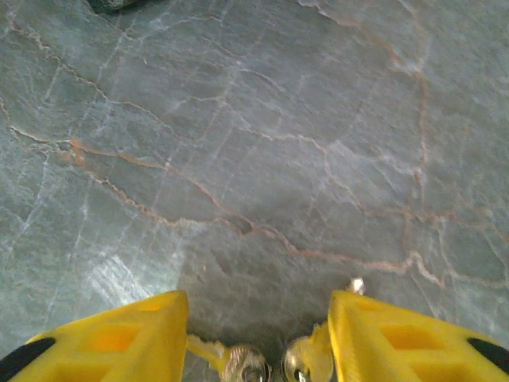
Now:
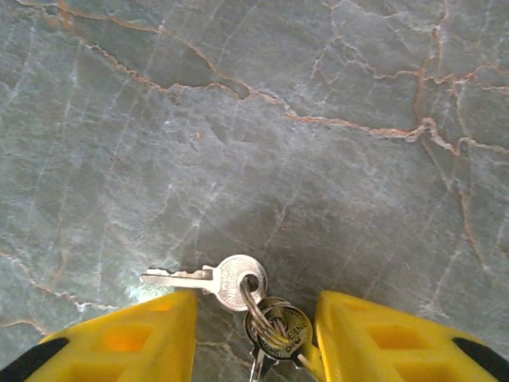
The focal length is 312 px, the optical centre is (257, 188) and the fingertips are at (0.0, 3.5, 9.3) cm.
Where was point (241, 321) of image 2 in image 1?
out of view
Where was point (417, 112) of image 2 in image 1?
[405, 247]
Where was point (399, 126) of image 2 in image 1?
[389, 260]
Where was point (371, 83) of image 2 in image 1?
[363, 220]
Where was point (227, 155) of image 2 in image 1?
[232, 287]
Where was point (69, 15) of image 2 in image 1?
[81, 151]
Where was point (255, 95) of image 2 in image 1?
[257, 231]
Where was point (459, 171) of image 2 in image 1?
[445, 302]
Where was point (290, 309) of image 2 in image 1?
out of view
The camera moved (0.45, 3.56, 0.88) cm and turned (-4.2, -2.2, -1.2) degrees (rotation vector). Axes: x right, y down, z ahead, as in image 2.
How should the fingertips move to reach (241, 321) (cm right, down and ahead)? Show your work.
Match in image 1: out of view, so can't triangulate
Depth by eye: about 9.6 cm
Right of the camera = (x - centre x) * depth / focal length = (241 - 257) * 9.6 / 312 = -0.5 cm
Down from the camera = (y - centre y) * depth / focal length = (321 - 188) * 9.6 / 312 = 4.1 cm
Offset = (right, down, depth) - fingertips = (-0.5, 4.1, 9.6) - (0.0, 3.5, 9.3) = (-0.5, 0.6, 0.3) cm
Would the fingertips close on that exact spot? yes
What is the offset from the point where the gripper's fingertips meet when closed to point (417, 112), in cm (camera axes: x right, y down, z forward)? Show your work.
Match in image 1: (405, 247)
Lens distortion: small
Corrected for the turn = (405, 247) rotated by (4.2, 2.2, 1.2) degrees = (417, 228)
Disparity in y = 228 - 112 = 116 px
Pixels from centre = 228 - 188 = 40 px
Depth = (focal length * move down - pixels from centre * move ahead) / disparity = (312 * 3.56 - 40 * 0.88) / 116 = (1110.72 - 35.2) / 116 = 1075.52 / 116 = 9.3 cm
Right of the camera = (x - centre x) * depth / focal length = (417 - 257) * 9.3 / 312 = 4.8 cm
Down from the camera = (y - centre y) * depth / focal length = (112 - 188) * 9.3 / 312 = -2.3 cm
Offset = (right, down, depth) - fingertips = (4.8, -2.3, 9.3) - (0.0, 3.5, 9.3) = (4.8, -5.8, 0.0) cm
Would the fingertips close on that exact spot? no
